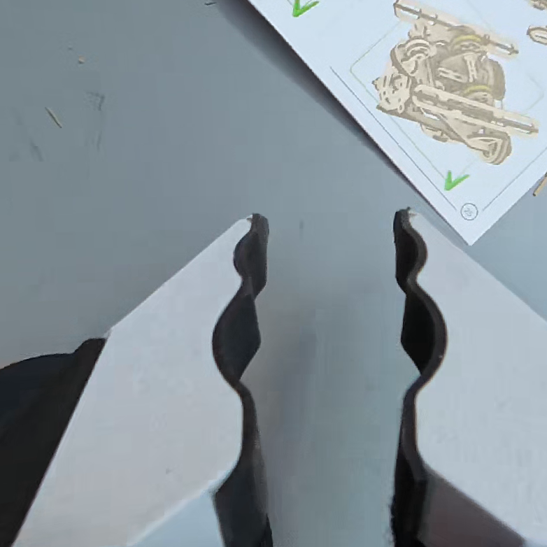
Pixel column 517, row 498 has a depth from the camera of 2.6 inches.
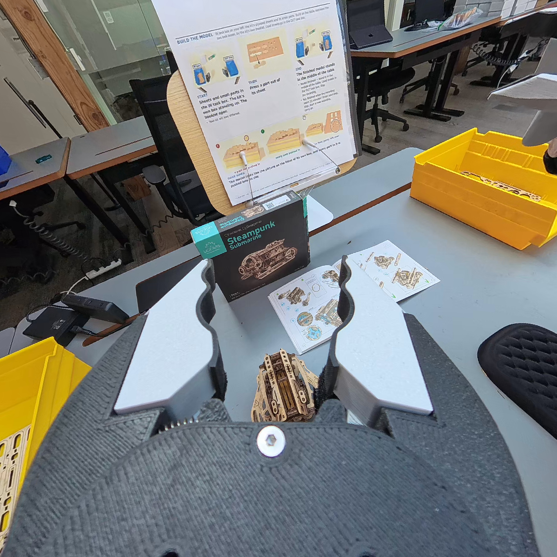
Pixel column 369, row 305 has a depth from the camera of 3.7 inches.
